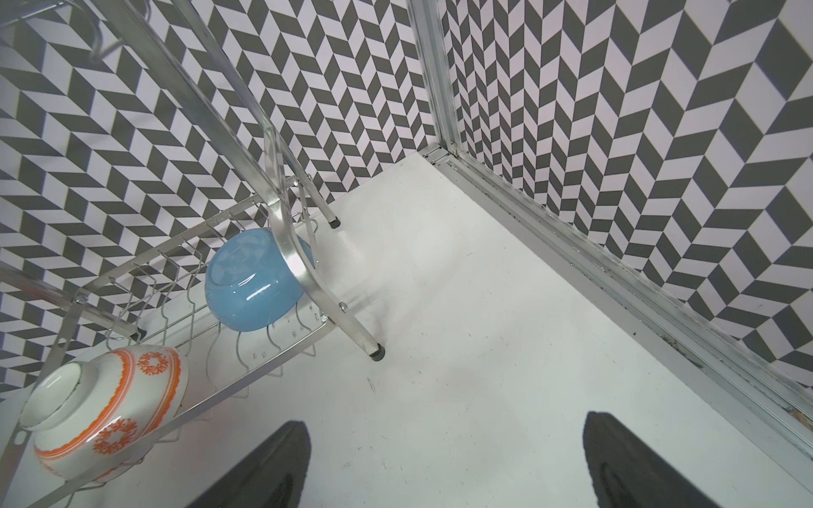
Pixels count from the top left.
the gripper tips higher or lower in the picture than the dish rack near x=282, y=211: lower
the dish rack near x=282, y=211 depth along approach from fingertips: 5.6 in
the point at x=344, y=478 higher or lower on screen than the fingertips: lower
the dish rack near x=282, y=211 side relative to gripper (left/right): left
